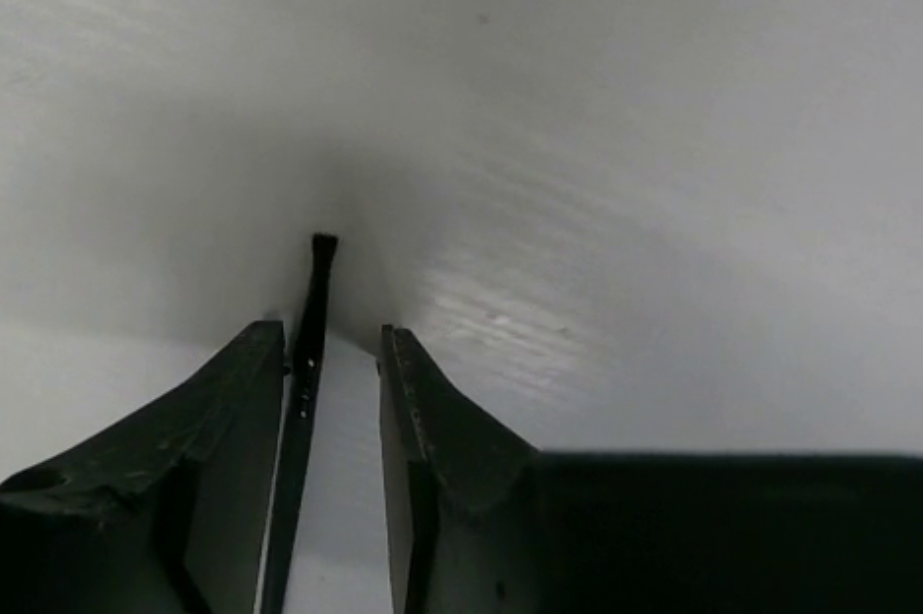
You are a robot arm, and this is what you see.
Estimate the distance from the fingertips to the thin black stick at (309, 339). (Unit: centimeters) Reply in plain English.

Distance is 1.1 cm.

